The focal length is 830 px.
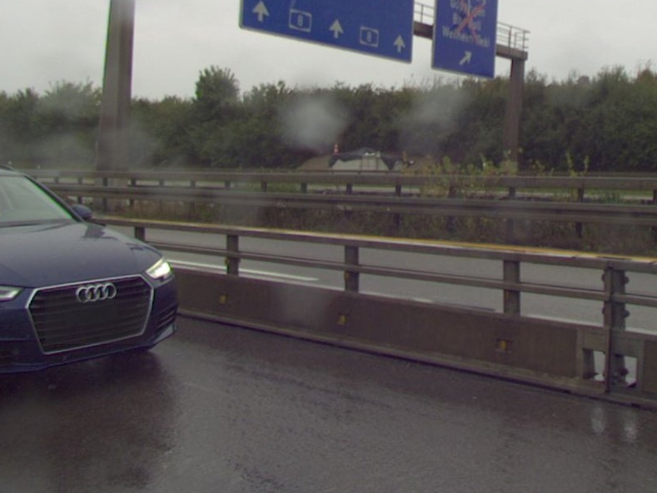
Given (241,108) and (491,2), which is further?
(241,108)

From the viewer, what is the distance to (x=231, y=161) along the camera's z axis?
192 ft

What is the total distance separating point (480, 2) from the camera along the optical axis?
37.0 m

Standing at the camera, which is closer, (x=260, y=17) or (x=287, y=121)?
(x=260, y=17)

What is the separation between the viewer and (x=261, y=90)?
57.9 metres

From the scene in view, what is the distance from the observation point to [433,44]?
34.6m

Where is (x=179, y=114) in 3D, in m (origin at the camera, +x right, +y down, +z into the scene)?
(-11.65, -10.11, 65.52)

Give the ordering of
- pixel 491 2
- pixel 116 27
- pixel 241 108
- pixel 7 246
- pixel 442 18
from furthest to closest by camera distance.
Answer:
pixel 241 108 → pixel 491 2 → pixel 442 18 → pixel 116 27 → pixel 7 246

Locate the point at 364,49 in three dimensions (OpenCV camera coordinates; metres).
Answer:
(1.39, -7.39, 31.61)

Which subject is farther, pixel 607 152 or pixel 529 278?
pixel 607 152

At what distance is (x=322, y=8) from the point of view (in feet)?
96.7

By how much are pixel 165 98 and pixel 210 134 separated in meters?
16.1

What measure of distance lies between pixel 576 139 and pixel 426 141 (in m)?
11.8

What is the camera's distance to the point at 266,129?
185 feet

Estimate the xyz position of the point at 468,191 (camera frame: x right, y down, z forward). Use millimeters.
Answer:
(2487, -934, 14609)

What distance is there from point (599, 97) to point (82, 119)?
48216mm

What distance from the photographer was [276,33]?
1112 inches

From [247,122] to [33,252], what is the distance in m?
54.1

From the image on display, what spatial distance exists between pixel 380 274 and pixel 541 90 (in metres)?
36.5

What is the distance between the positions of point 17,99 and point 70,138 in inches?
396

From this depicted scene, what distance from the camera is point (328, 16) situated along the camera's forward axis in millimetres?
29979

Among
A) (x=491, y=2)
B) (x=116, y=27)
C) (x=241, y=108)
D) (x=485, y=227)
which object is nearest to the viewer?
(x=485, y=227)

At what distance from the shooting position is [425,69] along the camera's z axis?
32.7 metres
